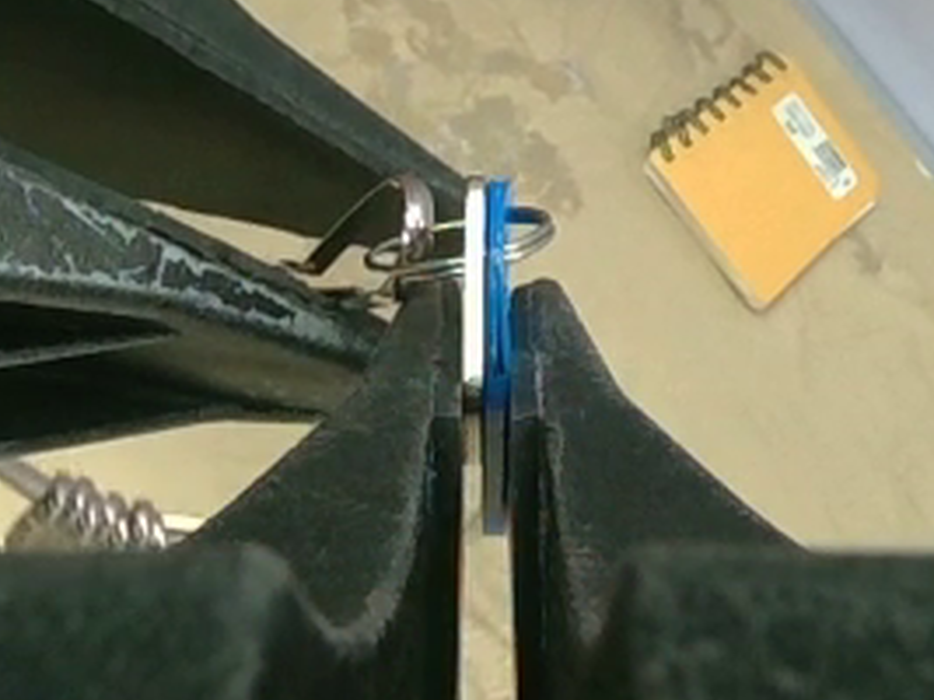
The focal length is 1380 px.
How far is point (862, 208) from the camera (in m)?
0.620
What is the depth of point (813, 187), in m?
0.610
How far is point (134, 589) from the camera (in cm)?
3.5
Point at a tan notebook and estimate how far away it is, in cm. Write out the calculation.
Position in the image: (760, 166)
Edge pixels: (705, 98), (823, 250)
Span in pixels = √((823 − 705)² + (250 − 98)²) = 192 px
Actual span ≈ 8.4 cm
Depth = focal length × actual span / span in pixels = 1380 × 8.4 / 192 = 60.4 cm
